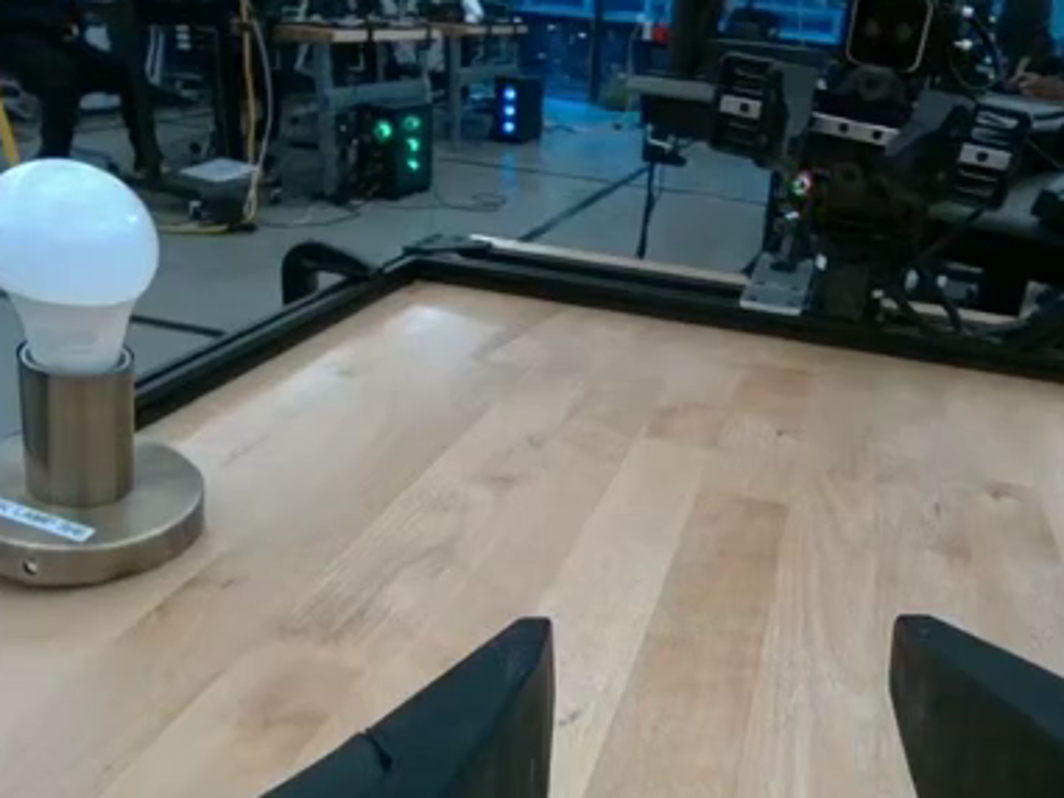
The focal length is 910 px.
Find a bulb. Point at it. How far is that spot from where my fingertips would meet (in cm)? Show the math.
Where the fingertips would meet: pixel (719, 647), depth ≈ 11.0 cm
Bulb: pixel (65, 232), depth ≈ 32.1 cm
Ahead = object depth − fingertip depth = 32.1 − 11.0 = 21.1 cm
Right of the fingertips ≈ -21.5 cm
Down from the fingertips ≈ -11.1 cm
Total distance = √(ahead² + right² + down²) = √(21.1² + (-21.5)² + (-11.1)²) = 32.1 cm
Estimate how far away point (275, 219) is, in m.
4.211
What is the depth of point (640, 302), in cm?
75.8
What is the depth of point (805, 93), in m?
0.529
